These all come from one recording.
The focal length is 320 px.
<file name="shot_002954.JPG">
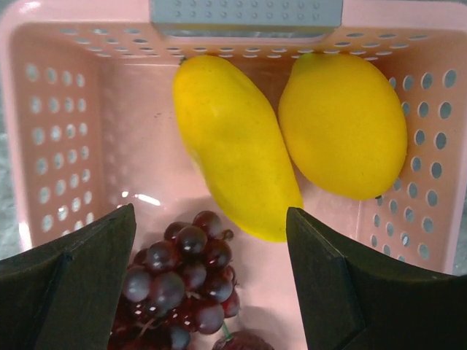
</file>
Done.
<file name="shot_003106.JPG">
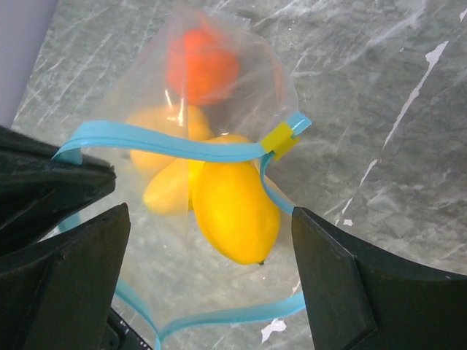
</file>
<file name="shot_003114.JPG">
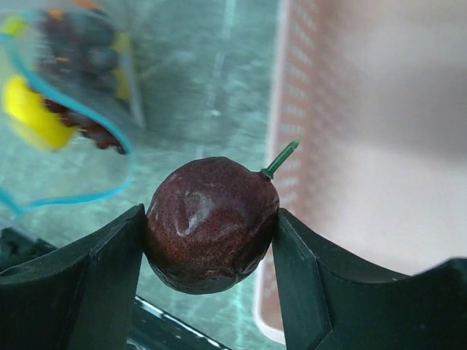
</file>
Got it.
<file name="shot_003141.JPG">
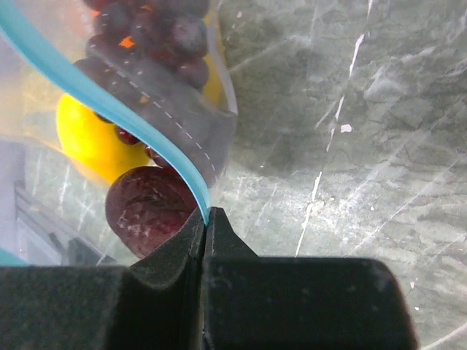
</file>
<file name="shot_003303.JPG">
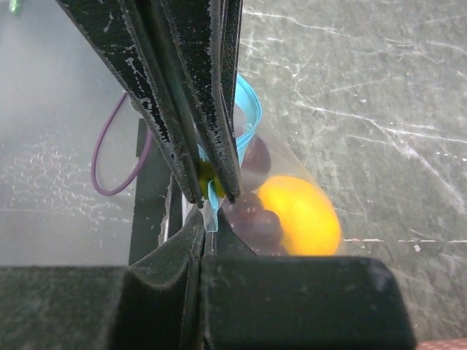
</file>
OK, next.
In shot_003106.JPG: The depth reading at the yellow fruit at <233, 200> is 0.227 metres.
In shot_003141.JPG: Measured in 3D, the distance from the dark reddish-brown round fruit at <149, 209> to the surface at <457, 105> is 0.192 metres.
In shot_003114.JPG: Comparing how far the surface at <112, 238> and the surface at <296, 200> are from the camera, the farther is the surface at <296, 200>.
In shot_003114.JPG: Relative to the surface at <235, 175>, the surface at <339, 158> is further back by 0.165 metres.
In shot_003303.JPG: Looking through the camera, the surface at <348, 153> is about 0.432 metres away.
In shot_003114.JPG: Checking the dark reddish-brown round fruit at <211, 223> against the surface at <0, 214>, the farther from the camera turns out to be the surface at <0, 214>.
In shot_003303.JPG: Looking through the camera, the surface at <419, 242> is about 0.385 metres away.
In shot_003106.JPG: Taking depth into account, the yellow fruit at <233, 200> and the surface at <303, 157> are 0.119 metres apart.
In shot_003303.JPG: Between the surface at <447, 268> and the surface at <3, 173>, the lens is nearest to the surface at <447, 268>.
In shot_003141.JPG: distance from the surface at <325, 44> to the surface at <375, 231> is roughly 0.140 metres
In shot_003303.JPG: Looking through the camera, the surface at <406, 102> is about 0.436 metres away.
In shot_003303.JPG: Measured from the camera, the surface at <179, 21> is 0.072 metres away.
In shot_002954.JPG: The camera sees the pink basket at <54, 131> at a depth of 0.159 metres.
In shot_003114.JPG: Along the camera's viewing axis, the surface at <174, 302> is 0.390 metres out.
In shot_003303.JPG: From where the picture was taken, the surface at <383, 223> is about 0.399 metres away.
